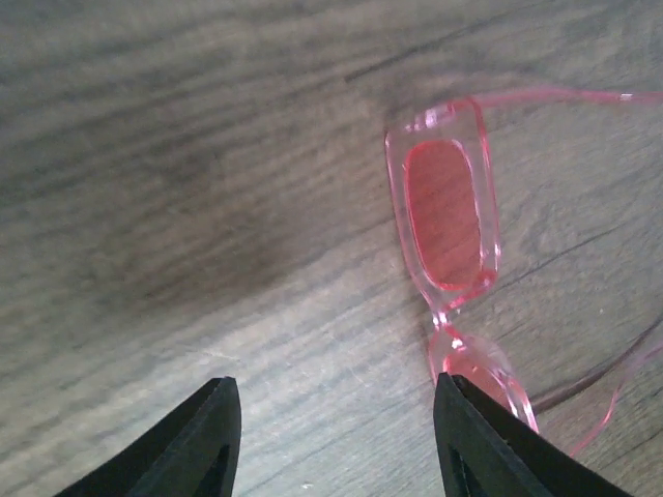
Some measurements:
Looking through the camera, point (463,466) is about 78 millimetres away.
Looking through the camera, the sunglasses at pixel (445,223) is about 164 millimetres away.
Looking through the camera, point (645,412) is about 209 millimetres away.
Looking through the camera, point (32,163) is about 120 millimetres away.
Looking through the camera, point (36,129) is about 120 millimetres away.
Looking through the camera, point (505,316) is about 177 millimetres away.
